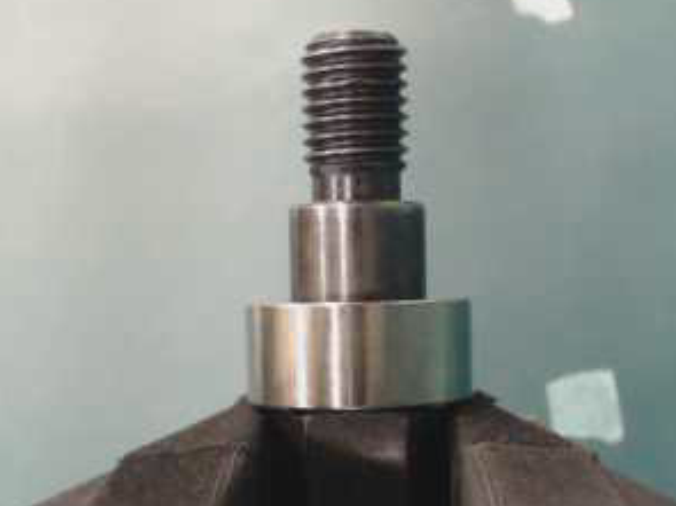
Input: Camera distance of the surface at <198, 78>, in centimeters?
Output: 29.4 cm
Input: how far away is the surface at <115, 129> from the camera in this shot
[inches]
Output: 11.4 in
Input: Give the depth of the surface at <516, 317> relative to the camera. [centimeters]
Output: 25.7 cm
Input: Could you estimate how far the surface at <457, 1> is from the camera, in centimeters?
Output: 29.5 cm
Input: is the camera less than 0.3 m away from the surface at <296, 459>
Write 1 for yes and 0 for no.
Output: 1
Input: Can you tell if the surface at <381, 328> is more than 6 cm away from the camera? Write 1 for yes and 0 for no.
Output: 1
